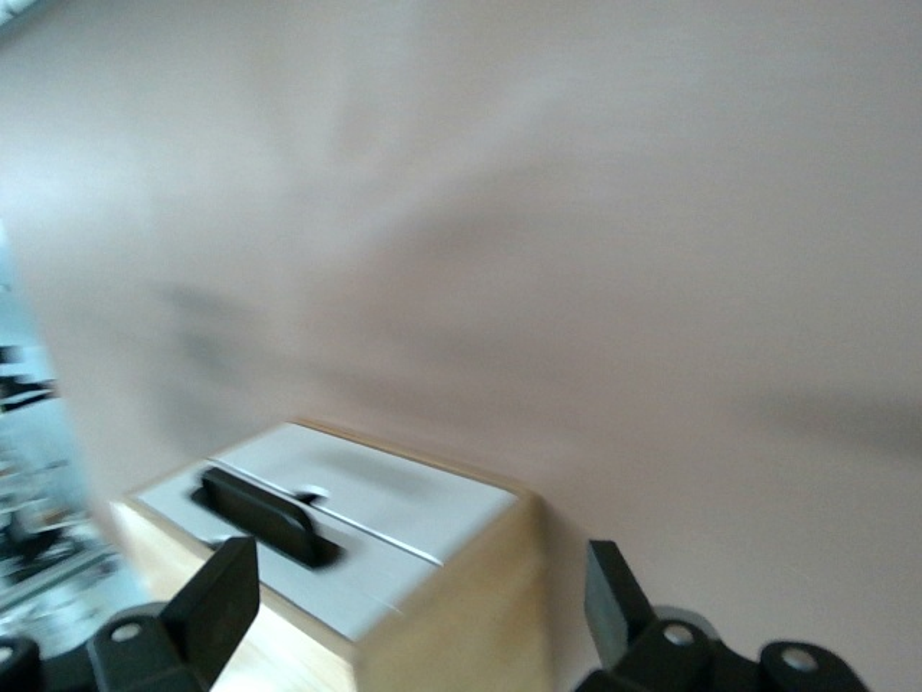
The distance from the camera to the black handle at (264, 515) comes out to 42.5 centimeters.
